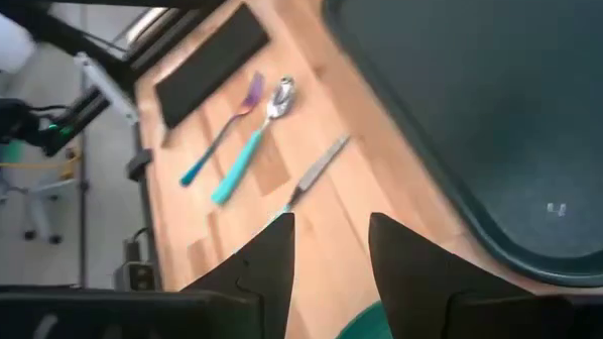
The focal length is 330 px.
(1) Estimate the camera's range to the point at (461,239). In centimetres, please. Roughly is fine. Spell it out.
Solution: Twenty-nine centimetres.
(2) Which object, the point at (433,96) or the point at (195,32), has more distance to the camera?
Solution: The point at (195,32).
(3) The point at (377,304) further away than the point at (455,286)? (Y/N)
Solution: Y.
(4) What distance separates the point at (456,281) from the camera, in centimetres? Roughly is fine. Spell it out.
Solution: Six centimetres.
